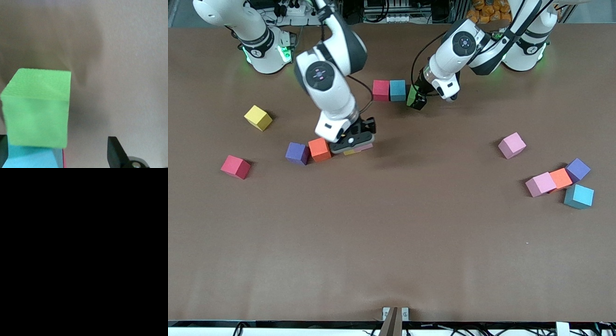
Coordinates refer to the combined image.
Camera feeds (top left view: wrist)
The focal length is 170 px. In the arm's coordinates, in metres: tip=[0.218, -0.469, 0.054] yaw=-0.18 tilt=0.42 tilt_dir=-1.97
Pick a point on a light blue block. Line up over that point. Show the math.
Light blue block: pixel (32, 166)
Where the gripper would land: (58, 141)
Offset right in the image ≈ -0.031 m
Offset up in the image ≈ -0.040 m
Image right, in the arm's axes = (cos(yaw), sin(yaw)) = (cos(-0.18), sin(-0.18)) = (0.984, -0.179)
Image up, in the arm's axes = (-sin(yaw), cos(yaw)) = (0.179, 0.984)
Move = offset right * image right + offset up * image up = -0.031 * (0.984, -0.179) + (-0.040) * (0.179, 0.984) = (-0.038, -0.034) m
Target = tip + move = (0.218, -0.469) + (-0.038, -0.034) = (0.180, -0.503) m
Distance to move = sqrt((-0.038)^2 + (-0.034)^2) = 0.051 m
Lined up already (within 0.02 m)? 0.051 >= 0.02, so no
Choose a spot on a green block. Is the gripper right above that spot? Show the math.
Green block: pixel (37, 110)
Where the gripper would land: (58, 141)
Offset right in the image ≈ -0.017 m
Offset up in the image ≈ 0.039 m
Image right, in the arm's axes = (cos(yaw), sin(yaw)) = (cos(-0.18), sin(-0.18)) = (0.984, -0.179)
Image up, in the arm's axes = (-sin(yaw), cos(yaw)) = (0.179, 0.984)
Move = offset right * image right + offset up * image up = -0.017 * (0.984, -0.179) + 0.039 * (0.179, 0.984) = (-0.010, 0.041) m
Target = tip + move = (0.218, -0.469) + (-0.010, 0.041) = (0.208, -0.428) m
Distance to move = sqrt((-0.010)^2 + 0.041^2) = 0.042 m
Lined up (within 0.02 m)? 0.042 >= 0.02, so no
